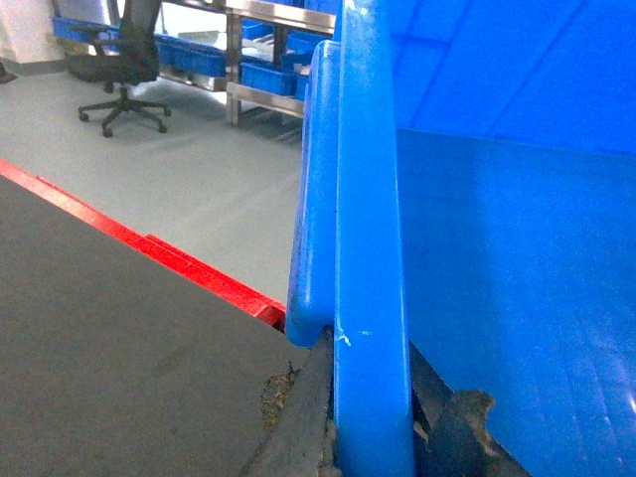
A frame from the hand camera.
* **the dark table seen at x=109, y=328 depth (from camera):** 42.8 cm
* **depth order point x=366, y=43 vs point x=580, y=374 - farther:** Point x=580, y=374
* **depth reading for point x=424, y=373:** 8.3 cm
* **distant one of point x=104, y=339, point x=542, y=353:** Point x=104, y=339
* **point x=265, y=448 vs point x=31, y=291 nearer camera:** Point x=265, y=448
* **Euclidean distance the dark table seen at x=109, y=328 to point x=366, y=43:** 42.0 cm
